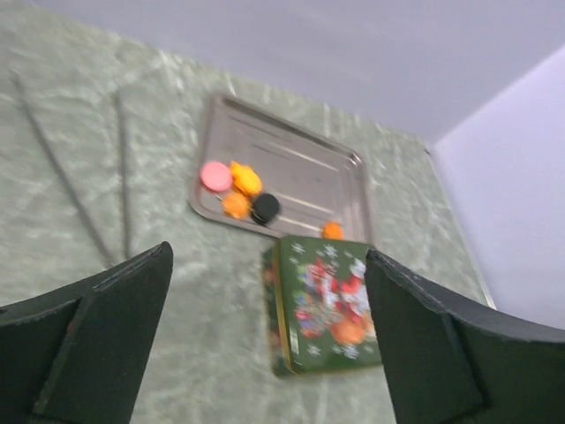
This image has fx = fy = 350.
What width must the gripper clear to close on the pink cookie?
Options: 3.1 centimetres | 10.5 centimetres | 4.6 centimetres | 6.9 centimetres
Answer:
4.6 centimetres
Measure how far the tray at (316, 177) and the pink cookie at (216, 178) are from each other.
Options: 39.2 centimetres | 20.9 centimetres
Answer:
20.9 centimetres
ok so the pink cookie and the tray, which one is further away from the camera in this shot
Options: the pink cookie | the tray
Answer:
the tray
